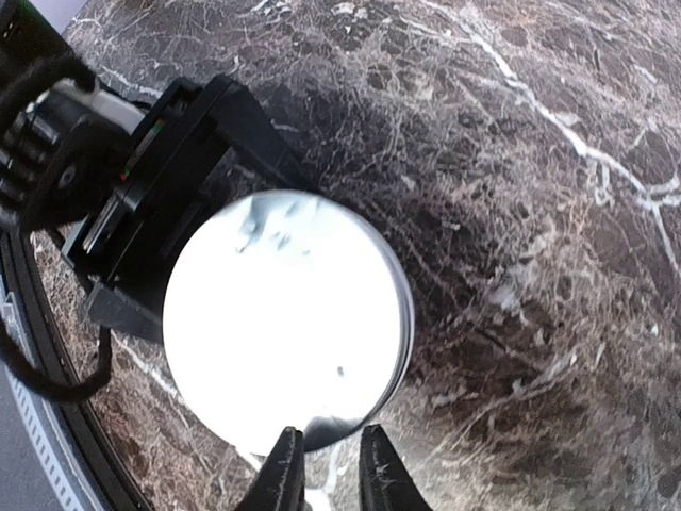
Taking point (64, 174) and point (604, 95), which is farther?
point (604, 95)

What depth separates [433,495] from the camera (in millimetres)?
137

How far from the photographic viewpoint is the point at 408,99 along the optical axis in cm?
17.7

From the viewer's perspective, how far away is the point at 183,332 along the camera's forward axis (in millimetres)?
115

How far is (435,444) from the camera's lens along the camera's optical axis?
14.2cm

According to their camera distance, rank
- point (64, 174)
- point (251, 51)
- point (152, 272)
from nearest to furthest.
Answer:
point (64, 174) → point (152, 272) → point (251, 51)

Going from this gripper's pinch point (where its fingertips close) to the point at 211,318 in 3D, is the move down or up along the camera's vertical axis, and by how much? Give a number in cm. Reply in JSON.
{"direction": "up", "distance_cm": 3.2}

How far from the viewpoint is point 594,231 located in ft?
0.443

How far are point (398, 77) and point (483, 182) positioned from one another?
7.6 cm

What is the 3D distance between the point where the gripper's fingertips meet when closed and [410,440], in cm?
7.0

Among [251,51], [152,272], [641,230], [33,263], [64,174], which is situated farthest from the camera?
[33,263]

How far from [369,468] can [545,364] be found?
0.338ft

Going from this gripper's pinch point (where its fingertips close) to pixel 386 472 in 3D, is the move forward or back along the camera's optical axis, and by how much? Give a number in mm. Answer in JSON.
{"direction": "back", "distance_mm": 25}

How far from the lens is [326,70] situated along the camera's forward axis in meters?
0.198

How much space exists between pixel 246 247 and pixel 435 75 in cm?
14.0

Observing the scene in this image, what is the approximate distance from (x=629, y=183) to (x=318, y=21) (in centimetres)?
20.8

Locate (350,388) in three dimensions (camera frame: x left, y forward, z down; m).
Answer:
(-0.005, 0.093, 0.035)

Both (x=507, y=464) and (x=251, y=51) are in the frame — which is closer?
(x=507, y=464)

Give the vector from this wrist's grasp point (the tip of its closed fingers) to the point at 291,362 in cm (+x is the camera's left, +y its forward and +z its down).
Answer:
(1.2, 0.7, -2.2)

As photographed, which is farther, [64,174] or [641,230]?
[641,230]

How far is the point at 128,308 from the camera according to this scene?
0.137 meters

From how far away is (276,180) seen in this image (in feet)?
0.502

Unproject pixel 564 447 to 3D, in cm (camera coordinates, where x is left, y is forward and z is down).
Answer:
(-10.3, 12.2, 8.4)

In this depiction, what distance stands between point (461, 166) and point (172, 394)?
0.201 metres

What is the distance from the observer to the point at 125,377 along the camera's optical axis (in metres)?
0.208

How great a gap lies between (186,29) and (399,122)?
221 millimetres

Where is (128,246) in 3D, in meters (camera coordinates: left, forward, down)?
(0.094, 0.152, -0.005)
